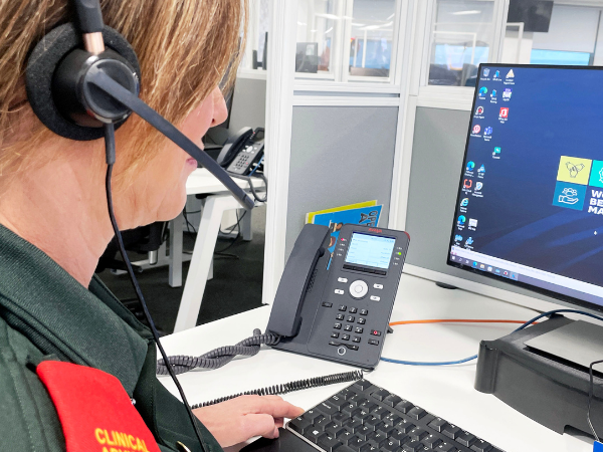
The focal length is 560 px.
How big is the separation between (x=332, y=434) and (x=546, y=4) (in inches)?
299

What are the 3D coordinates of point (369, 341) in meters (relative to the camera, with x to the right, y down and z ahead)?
(0.10, 0.17, 0.84)

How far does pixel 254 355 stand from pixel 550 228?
0.47 m

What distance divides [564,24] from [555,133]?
11.9 metres

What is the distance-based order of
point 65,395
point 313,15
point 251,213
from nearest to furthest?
point 65,395, point 251,213, point 313,15

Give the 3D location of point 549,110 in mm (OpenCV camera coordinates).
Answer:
(356, -166, 832)

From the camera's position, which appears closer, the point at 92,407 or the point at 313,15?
the point at 92,407

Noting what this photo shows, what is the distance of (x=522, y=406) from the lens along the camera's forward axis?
2.44 feet

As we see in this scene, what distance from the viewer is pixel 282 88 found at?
1.04 metres

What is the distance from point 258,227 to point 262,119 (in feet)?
5.11

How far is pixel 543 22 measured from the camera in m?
6.39

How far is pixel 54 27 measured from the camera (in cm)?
32

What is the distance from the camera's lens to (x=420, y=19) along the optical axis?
3.91 feet

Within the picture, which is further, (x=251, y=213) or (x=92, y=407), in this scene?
(x=251, y=213)

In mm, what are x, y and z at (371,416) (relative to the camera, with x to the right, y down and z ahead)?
(80, 219, 651)

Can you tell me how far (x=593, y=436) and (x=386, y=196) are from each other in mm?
700

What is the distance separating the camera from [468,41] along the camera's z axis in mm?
7801

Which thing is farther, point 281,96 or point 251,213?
point 251,213

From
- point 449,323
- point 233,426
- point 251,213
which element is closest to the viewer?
point 233,426

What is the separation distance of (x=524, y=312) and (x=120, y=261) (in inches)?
70.5

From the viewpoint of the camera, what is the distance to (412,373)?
818 millimetres

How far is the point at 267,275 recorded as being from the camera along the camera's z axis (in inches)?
44.5

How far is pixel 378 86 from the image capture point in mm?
1205
